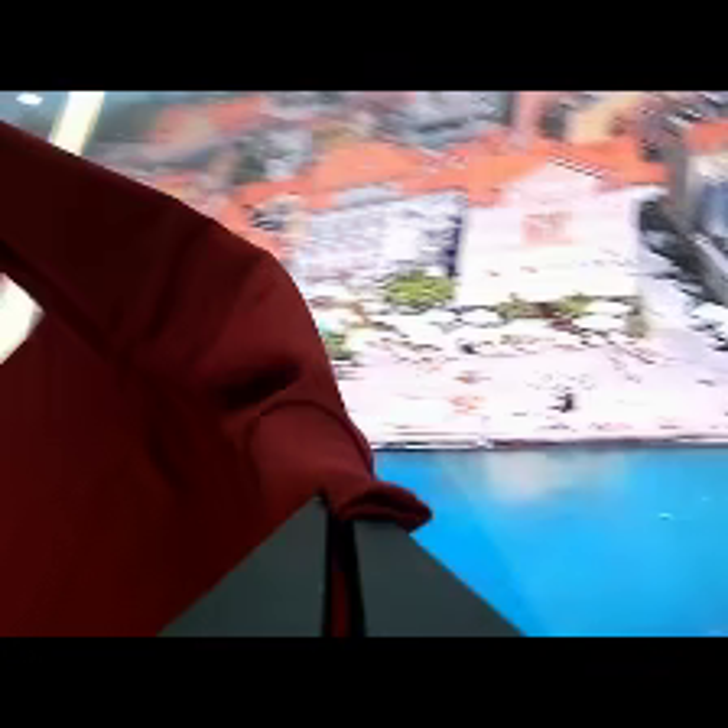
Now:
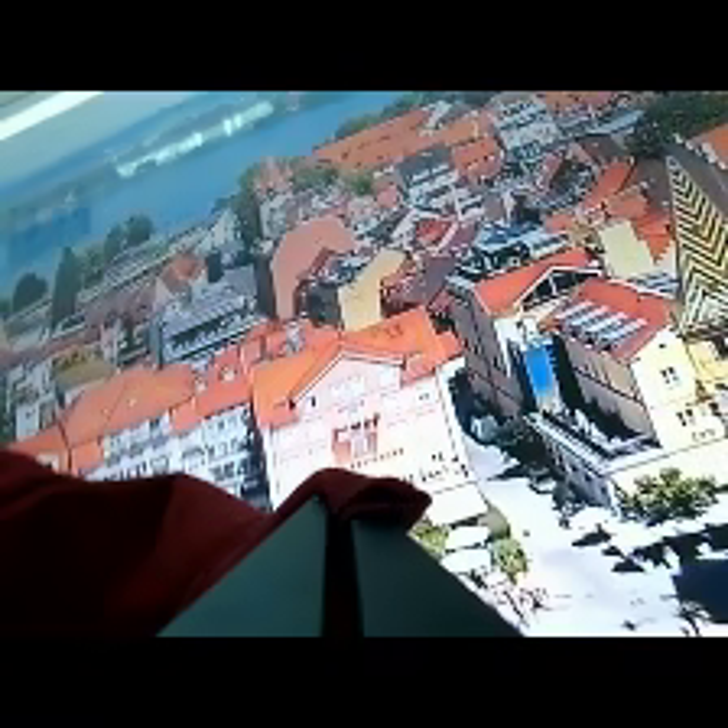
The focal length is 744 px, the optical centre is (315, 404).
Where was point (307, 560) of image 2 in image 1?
on the gripper
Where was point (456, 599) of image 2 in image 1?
on the gripper
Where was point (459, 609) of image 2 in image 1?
on the gripper
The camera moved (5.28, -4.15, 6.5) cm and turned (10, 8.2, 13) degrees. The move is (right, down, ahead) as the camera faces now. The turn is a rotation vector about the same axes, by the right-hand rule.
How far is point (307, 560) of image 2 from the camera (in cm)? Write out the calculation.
Same point in image 1: it moves with the camera, so can't triangulate
Depth by eye ≈ 12.5 cm
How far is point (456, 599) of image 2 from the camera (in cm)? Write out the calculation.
Same point in image 1: it moves with the camera, so can't triangulate
Depth by eye ≈ 11.0 cm
